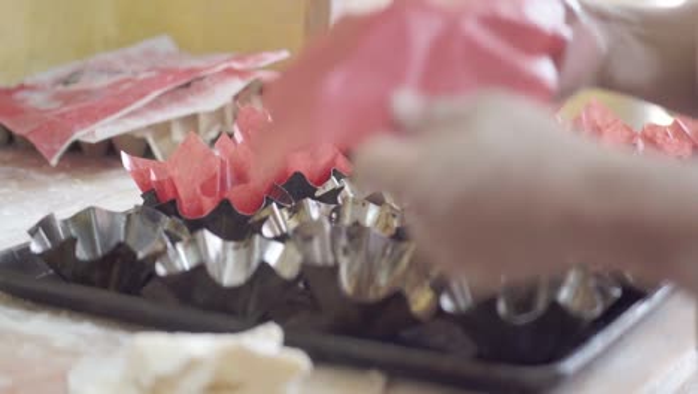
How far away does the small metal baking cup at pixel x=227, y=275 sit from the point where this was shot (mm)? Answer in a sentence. Relative to the camera, the small metal baking cup at pixel x=227, y=275 sits at a depth of 922mm.
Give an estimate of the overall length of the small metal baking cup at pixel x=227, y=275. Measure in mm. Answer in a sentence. At its longest, the small metal baking cup at pixel x=227, y=275 measures roughly 75mm.
